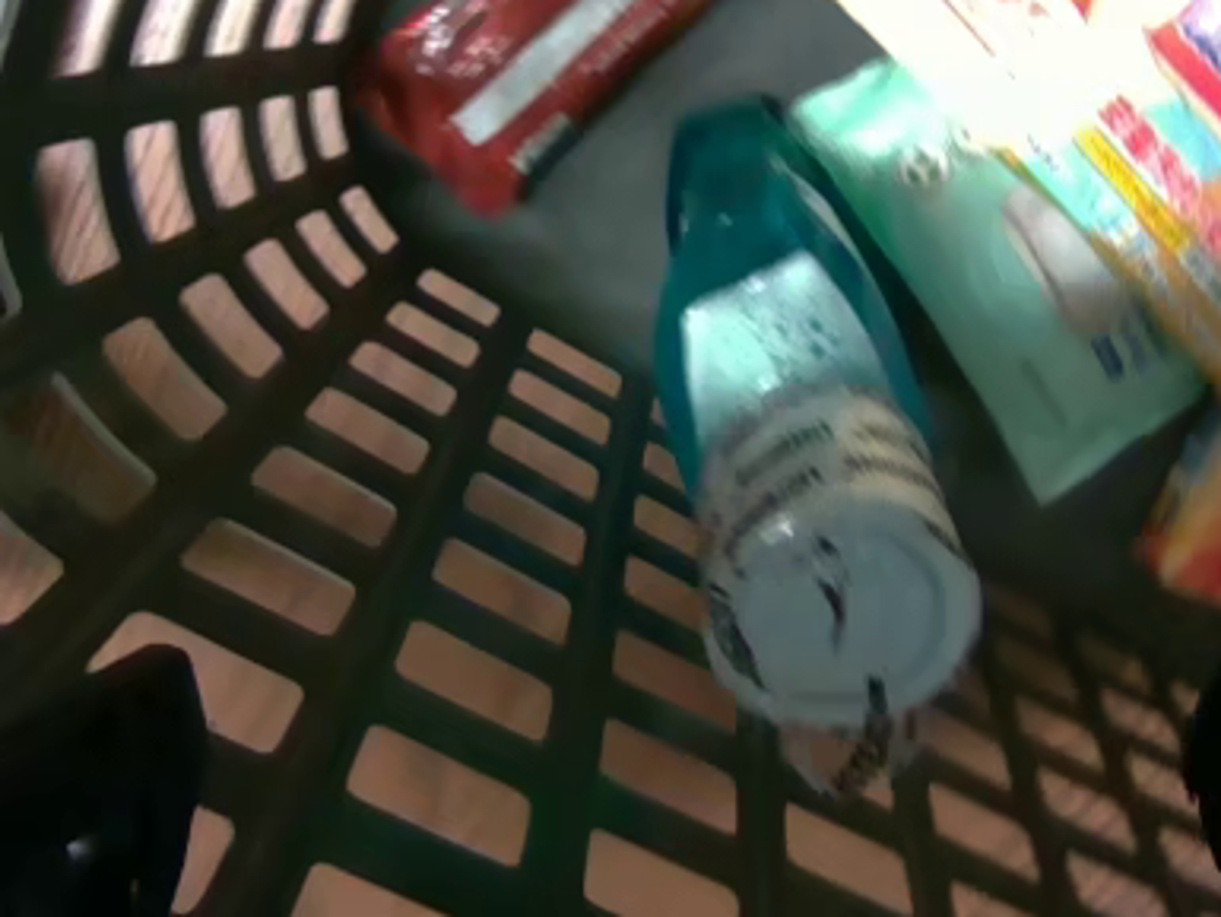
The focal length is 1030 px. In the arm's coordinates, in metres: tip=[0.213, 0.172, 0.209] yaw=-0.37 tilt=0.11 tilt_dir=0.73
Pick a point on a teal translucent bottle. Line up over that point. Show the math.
Teal translucent bottle: at (845, 588)
Spot straight below the gripper: (672, 525)
Offset right in the image ≈ 0.018 m
Offset up in the image ≈ 0.000 m
Image right, in the arm's axes = (cos(yaw), sin(yaw)) = (cos(-0.37), sin(-0.37)) = (0.932, -0.362)
Image up, in the arm's axes = (-sin(yaw), cos(yaw)) = (0.362, 0.932)
Move = offset right × image right + offset up × image up = 0.018 × (0.932, -0.362) + 0.000 × (0.362, 0.932) = (0.017, -0.007) m
New position = tip + move = (0.213, 0.172) + (0.017, -0.007) = (0.230, 0.165) m
Distance to move = √(0.017² + (-0.007)²) = 0.018 m
Lined up to begin with (within 0.02 m)? 0.018 < 0.02, so yes
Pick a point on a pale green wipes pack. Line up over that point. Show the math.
Pale green wipes pack: at (1083, 379)
Spot straight below the gripper: (672, 525)
Offset right in the image ≈ 0.109 m
Offset up in the image ≈ -0.035 m, after correcting for the viewing angle (in raw pixels, the point is above the landing spot)
Image right, in the arm's axes = (cos(yaw), sin(yaw)) = (cos(-0.37), sin(-0.37)) = (0.932, -0.362)
Image up, in the arm's axes = (-sin(yaw), cos(yaw)) = (0.362, 0.932)
Move = offset right × image right + offset up × image up = 0.109 × (0.932, -0.362) + (-0.035) × (0.362, 0.932) = (0.089, -0.072) m
New position = tip + move = (0.213, 0.172) + (0.089, -0.072) = (0.302, 0.100) m
Distance to move = √(0.089² + (-0.072)²) = 0.114 m
Lined up to begin with (within 0.02 m)? 0.114 ≥ 0.02, so no
